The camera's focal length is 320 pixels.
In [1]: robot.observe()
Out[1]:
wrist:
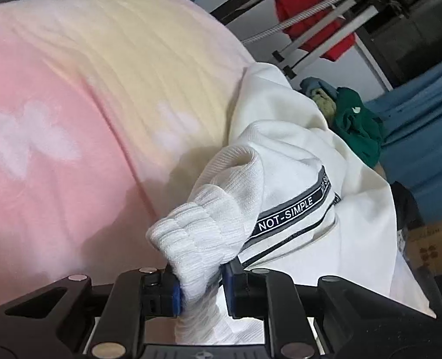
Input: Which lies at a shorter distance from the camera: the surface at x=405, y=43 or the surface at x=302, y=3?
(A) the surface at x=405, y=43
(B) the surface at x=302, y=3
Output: (B)
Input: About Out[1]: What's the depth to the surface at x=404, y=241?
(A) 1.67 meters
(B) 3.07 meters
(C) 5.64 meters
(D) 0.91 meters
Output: (A)
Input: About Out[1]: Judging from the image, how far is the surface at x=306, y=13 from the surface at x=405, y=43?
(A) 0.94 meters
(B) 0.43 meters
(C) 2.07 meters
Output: (A)
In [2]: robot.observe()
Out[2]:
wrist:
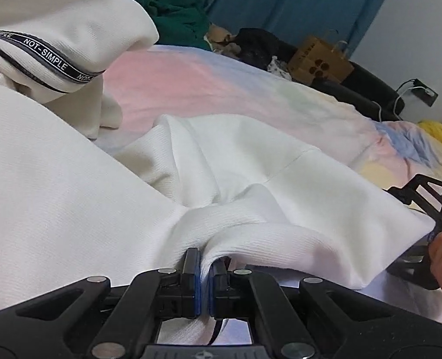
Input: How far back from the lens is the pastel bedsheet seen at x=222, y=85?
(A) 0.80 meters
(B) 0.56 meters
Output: (B)
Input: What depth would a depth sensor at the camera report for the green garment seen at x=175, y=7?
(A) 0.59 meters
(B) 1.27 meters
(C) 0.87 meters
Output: (B)
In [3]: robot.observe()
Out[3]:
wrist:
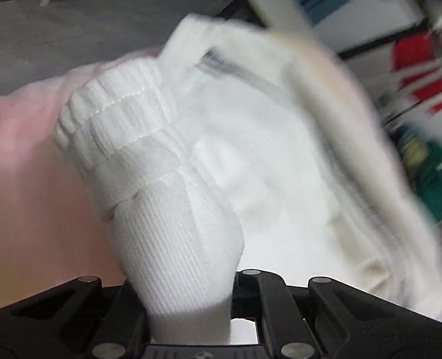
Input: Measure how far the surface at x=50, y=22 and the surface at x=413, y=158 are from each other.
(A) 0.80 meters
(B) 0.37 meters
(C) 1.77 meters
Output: (C)
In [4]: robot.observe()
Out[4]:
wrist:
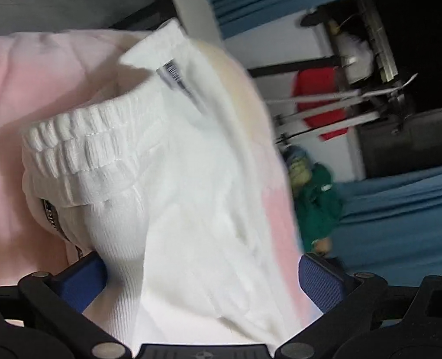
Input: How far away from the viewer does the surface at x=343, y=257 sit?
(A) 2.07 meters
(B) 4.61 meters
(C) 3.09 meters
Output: (A)
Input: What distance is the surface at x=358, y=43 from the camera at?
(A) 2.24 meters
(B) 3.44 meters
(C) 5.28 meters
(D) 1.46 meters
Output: (A)
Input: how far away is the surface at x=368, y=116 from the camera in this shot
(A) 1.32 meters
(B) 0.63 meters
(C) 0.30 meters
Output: (A)
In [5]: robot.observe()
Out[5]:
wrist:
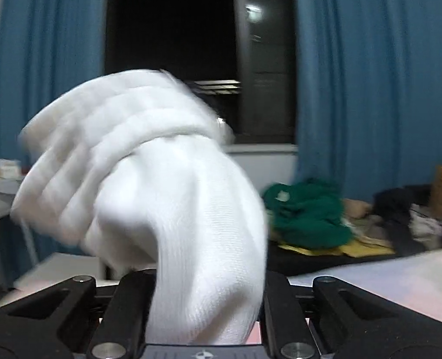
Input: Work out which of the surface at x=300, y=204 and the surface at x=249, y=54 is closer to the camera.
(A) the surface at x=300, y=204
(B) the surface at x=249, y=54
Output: (A)
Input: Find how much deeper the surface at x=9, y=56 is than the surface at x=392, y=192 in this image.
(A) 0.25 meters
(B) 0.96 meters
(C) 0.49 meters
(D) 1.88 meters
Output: (C)
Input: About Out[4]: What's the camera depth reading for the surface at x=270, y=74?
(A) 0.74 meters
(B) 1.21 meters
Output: (B)
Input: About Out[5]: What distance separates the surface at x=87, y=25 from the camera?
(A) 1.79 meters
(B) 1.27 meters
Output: (A)
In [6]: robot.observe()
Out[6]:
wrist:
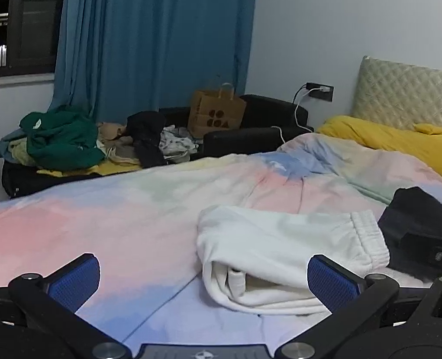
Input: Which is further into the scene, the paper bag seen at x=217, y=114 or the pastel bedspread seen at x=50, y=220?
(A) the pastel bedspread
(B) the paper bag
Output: (B)
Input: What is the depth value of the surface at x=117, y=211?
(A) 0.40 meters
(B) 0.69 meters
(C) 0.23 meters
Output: (B)
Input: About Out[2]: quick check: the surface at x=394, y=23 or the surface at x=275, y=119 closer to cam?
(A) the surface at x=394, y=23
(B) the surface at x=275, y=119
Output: (B)
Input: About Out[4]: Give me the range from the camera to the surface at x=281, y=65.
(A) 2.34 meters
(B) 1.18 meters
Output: (B)
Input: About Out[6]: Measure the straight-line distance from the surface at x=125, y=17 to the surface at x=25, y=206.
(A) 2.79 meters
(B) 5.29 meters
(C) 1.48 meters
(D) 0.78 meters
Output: (C)
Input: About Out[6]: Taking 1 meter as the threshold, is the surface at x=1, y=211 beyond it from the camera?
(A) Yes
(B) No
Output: (B)
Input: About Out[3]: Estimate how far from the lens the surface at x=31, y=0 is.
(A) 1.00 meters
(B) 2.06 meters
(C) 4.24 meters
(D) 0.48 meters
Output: (A)
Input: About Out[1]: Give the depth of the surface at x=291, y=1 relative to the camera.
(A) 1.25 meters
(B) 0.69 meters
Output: (A)
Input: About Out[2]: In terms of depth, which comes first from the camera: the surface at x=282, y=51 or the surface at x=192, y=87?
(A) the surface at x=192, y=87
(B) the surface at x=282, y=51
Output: (A)
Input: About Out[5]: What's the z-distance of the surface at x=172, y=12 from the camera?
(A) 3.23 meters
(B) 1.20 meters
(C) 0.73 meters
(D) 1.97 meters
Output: (D)
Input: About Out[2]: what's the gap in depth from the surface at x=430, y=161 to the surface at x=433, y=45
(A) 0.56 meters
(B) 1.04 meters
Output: (A)
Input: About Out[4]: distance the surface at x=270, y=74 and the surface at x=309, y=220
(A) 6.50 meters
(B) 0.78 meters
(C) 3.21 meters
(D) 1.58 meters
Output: (B)
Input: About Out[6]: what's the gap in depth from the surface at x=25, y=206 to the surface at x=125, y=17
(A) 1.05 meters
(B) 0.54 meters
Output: (A)
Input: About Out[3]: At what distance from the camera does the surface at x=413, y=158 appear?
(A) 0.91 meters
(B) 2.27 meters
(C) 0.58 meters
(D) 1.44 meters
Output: (D)
